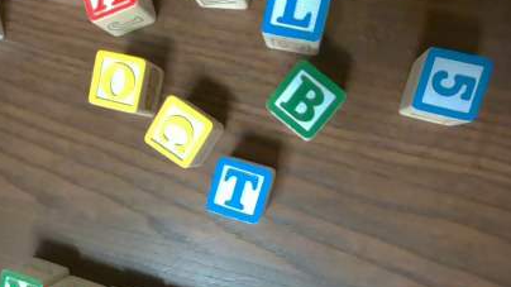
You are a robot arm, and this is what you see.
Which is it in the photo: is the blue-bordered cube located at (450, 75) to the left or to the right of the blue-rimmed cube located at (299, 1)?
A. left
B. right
B. right

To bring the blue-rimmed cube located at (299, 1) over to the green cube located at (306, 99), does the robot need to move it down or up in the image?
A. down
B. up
A. down

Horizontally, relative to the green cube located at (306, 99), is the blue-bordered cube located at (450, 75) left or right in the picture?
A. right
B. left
A. right

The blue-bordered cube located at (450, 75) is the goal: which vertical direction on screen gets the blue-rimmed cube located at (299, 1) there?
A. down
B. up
A. down

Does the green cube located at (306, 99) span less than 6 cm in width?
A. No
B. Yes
B. Yes

